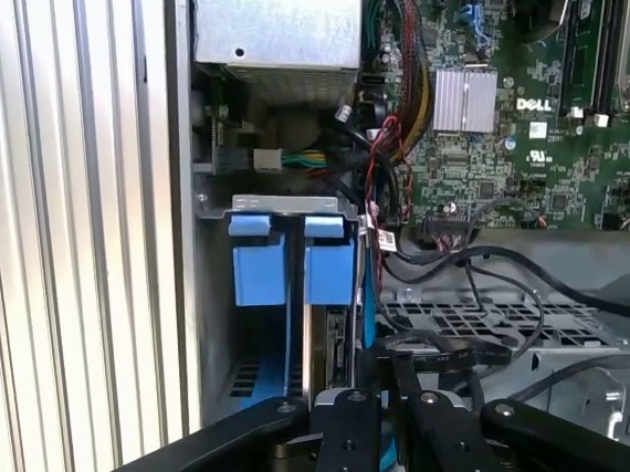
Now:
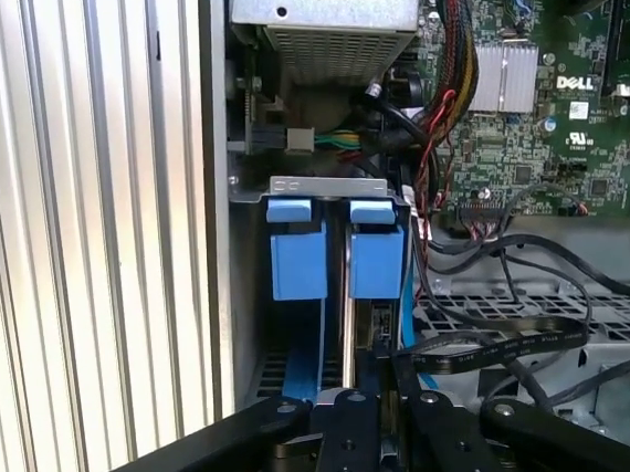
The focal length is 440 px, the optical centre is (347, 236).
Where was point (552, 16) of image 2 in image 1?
[511, 42]
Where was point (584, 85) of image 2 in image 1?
[542, 107]
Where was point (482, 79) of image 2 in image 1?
[445, 101]
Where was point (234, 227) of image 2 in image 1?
[201, 240]
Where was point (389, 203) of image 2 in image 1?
[340, 219]
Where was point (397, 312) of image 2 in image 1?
[350, 317]
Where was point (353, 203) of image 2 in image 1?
[307, 219]
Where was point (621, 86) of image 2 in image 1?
[575, 108]
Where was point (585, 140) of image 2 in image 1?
[544, 158]
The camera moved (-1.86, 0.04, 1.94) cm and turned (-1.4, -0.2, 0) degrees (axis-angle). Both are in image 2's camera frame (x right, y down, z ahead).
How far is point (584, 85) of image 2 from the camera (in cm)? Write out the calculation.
In image 1: (542, 107)
Lens distortion: small
With the camera's turn undone = (542, 107) rotated by (1.4, 0.2, 0) degrees = (545, 95)
Shift in x = 545 - 584 = -39 px
Pixels from centre = 545 - 347 = 198 px
Depth = (focal length × move right - pixels from centre × move ahead) / shift = (440 × (-1.86) - 198 × 1.94) / (-39) = (-818.4 - 384.12) / (-39) = -1202.52 / (-39) = 30.8 cm
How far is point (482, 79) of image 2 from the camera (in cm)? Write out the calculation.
In image 1: (445, 101)
Lens distortion: small
With the camera's turn undone = (445, 101) rotated by (1.4, 0.2, 0) degrees = (447, 89)
Shift in x = 447 - 482 = -35 px
Pixels from centre = 447 - 347 = 100 px
Depth = (focal length × move right - pixels from centre × move ahead) / shift = (440 × (-1.86) - 100 × 1.94) / (-35) = (-818.4 - 194) / (-35) = -1012.4 / (-35) = 28.9 cm
